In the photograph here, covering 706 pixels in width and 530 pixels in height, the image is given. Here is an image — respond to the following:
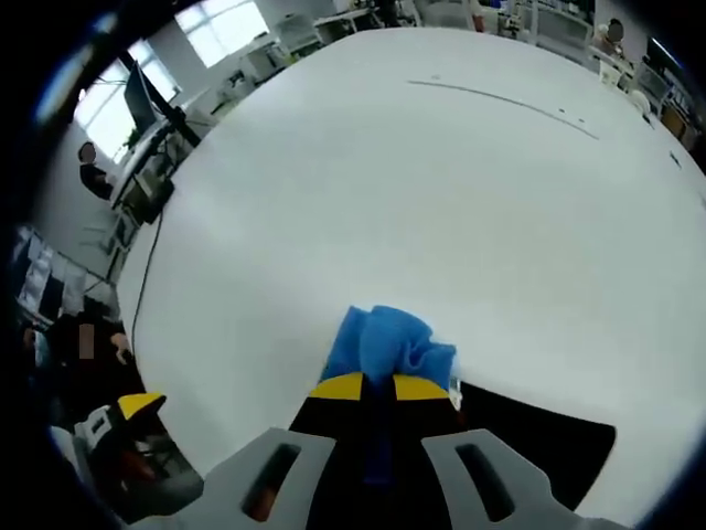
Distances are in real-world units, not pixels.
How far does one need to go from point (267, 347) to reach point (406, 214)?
0.151 meters

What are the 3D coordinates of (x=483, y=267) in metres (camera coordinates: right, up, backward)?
(0.082, 0.001, -0.148)

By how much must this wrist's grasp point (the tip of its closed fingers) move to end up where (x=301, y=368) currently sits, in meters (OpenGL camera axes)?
(-0.057, -0.015, -0.023)

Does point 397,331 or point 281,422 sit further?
point 281,422

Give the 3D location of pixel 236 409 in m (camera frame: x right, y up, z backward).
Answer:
(-0.108, -0.118, -0.147)

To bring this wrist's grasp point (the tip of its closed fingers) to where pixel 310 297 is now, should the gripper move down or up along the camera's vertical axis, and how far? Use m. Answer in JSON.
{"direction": "up", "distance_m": 0.034}

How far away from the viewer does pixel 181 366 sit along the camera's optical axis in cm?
17.5

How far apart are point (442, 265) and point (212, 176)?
0.362 metres

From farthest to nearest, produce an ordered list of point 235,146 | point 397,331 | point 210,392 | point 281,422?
point 235,146, point 210,392, point 281,422, point 397,331

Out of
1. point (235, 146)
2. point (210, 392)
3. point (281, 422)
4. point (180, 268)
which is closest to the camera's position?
point (281, 422)

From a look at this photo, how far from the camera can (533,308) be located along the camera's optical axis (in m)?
0.128

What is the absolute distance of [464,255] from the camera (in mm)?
154

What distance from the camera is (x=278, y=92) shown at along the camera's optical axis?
38.3cm

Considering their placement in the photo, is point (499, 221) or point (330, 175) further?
point (330, 175)

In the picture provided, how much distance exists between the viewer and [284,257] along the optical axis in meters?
0.189

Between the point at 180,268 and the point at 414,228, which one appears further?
the point at 180,268

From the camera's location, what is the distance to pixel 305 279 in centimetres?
17.6

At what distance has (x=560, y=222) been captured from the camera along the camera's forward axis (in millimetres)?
143

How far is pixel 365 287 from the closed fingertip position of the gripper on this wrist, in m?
0.056

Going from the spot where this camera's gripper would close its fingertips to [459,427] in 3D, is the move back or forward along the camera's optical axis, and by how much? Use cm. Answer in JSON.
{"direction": "back", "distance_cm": 6.7}

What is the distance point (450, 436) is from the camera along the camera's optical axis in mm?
56

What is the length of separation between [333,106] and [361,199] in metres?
0.202

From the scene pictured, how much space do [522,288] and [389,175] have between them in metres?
0.146

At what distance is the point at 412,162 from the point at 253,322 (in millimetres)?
200

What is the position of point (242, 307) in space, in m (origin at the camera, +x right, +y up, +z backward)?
(-0.108, -0.034, -0.182)

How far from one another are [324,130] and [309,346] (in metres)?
0.249

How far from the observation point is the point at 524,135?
0.609 ft
